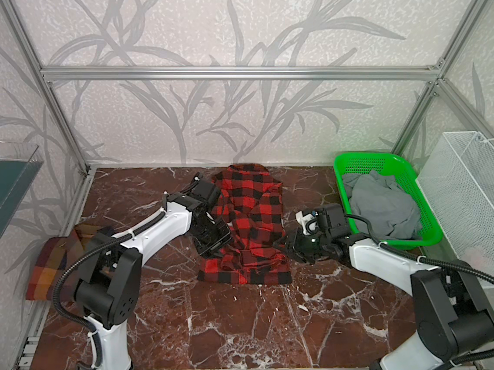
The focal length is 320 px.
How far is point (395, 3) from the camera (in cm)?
85.0
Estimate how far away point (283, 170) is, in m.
1.242
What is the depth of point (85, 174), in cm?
126.8
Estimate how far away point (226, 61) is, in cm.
97.3
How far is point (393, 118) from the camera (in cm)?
113.3
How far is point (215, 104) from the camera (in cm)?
108.9
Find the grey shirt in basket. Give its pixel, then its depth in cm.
(381, 205), 106.4 cm
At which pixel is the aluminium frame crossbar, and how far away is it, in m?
(51, 75), 0.960 m
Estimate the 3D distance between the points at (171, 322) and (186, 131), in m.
0.653
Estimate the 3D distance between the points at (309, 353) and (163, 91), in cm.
88.3
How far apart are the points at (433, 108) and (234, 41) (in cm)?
67.7
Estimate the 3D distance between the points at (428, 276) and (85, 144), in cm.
114.3
